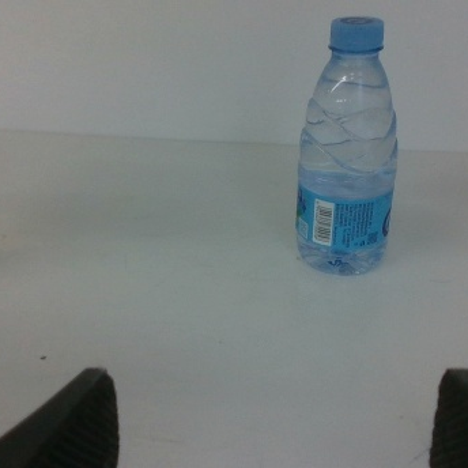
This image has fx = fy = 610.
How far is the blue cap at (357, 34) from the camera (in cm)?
34.7
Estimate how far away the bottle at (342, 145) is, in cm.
38.1
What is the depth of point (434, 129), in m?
0.62
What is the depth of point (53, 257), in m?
0.45
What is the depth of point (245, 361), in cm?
35.1
